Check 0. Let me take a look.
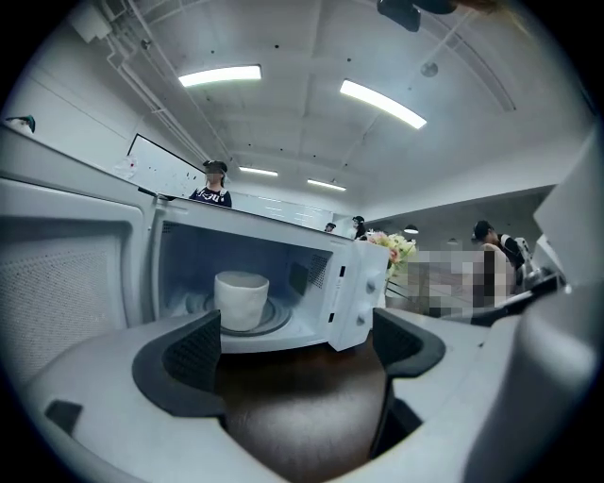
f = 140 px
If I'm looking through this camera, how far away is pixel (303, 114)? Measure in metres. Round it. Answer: 2.6 m.
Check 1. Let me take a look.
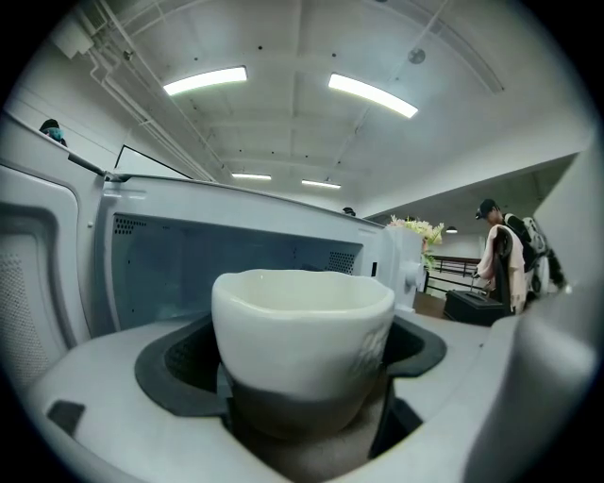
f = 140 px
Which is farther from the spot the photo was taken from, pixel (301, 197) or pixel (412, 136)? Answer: Pixel (301, 197).
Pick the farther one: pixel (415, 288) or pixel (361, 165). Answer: Pixel (361, 165).
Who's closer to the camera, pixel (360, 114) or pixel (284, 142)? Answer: Pixel (360, 114).
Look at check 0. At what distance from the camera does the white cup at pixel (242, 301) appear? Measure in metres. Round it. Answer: 0.2 m.
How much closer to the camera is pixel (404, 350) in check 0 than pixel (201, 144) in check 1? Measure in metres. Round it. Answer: 3.0 m.
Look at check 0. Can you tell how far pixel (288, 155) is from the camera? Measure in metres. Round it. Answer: 4.3 m.
